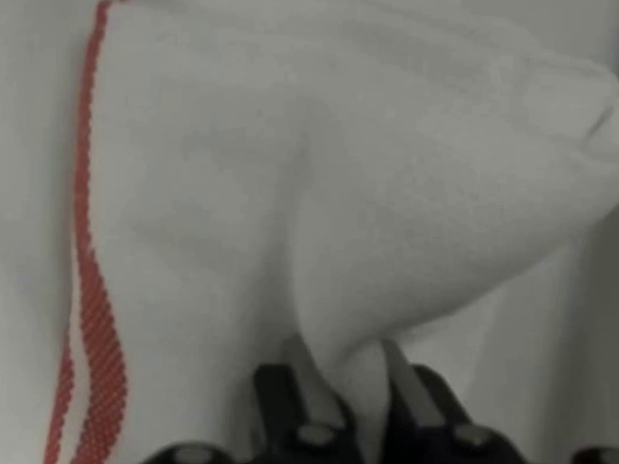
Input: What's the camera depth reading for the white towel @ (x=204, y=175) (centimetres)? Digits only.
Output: 16.4
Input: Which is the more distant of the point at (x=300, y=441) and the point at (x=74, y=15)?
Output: point at (x=74, y=15)
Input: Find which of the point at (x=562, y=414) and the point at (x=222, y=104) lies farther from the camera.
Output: point at (x=562, y=414)
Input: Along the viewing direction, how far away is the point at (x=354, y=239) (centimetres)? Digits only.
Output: 15.0
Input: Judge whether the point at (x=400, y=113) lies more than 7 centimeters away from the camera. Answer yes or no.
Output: Yes.
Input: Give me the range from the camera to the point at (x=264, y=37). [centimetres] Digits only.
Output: 16.6
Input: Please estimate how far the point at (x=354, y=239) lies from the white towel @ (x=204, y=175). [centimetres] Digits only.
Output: 3.3
